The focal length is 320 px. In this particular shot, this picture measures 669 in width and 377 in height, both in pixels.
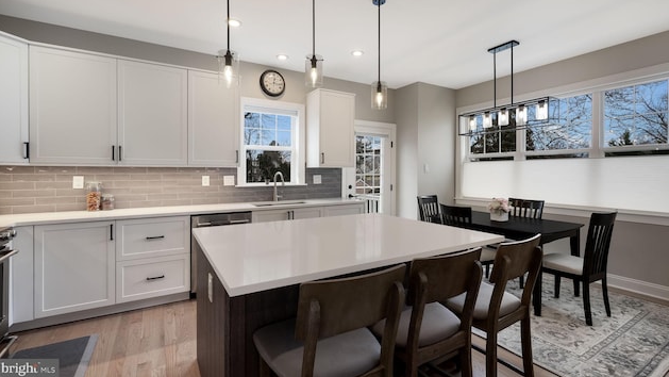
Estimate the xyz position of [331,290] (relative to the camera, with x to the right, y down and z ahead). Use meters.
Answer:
(-0.01, 0.31, 1.00)

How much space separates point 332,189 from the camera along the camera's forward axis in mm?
4762

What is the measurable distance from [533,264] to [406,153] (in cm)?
362

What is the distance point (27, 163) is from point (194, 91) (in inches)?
61.6

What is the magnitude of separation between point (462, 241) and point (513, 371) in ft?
3.36

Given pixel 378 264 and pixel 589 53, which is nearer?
pixel 378 264

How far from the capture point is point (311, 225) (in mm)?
2358

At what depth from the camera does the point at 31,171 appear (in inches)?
120

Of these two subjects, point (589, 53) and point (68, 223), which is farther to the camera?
point (589, 53)

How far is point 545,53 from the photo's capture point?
377 cm

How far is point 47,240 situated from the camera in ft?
8.70

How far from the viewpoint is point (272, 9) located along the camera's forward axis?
2.81 m

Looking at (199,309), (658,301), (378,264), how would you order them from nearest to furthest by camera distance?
1. (378,264)
2. (199,309)
3. (658,301)

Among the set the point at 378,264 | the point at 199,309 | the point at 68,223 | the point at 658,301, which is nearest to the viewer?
the point at 378,264

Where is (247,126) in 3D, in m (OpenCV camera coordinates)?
(-1.12, -0.80, 4.16)

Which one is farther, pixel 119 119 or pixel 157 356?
pixel 119 119

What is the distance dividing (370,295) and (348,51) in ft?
10.9

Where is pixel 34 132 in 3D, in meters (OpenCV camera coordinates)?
(-2.61, -0.49, 2.83)

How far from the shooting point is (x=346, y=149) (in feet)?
14.5

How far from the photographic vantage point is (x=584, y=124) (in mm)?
3883

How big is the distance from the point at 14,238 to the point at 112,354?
1195 mm

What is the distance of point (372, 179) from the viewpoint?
5.28 meters

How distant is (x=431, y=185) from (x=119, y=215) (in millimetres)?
4097
